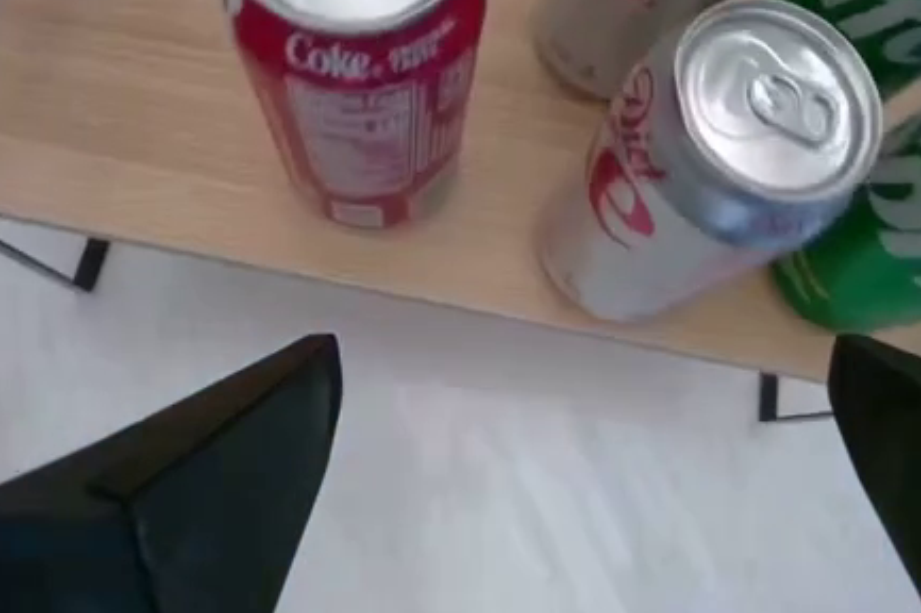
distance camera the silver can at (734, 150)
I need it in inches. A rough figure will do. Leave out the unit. 6
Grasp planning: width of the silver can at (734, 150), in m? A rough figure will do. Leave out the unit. 0.06
